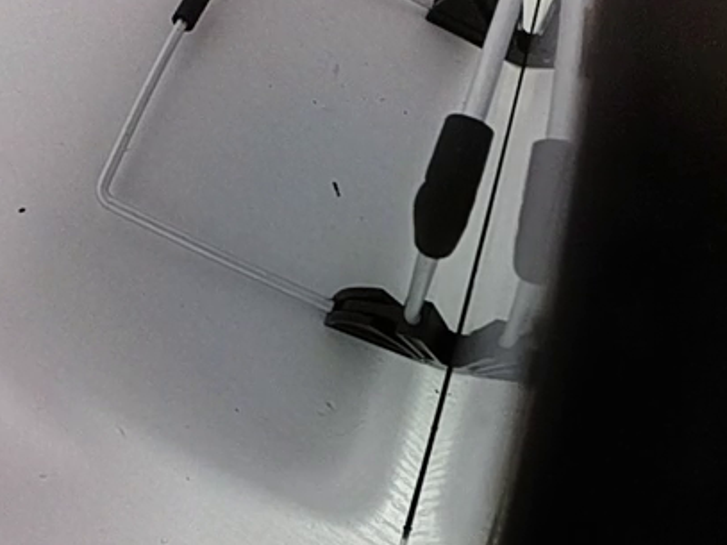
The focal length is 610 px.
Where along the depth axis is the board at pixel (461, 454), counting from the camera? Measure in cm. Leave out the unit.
23
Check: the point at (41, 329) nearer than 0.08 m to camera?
No.
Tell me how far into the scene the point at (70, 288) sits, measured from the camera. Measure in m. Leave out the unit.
0.21
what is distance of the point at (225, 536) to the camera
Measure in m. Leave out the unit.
0.20
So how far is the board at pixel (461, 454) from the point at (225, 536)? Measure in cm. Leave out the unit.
10
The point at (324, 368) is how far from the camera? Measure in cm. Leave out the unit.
23
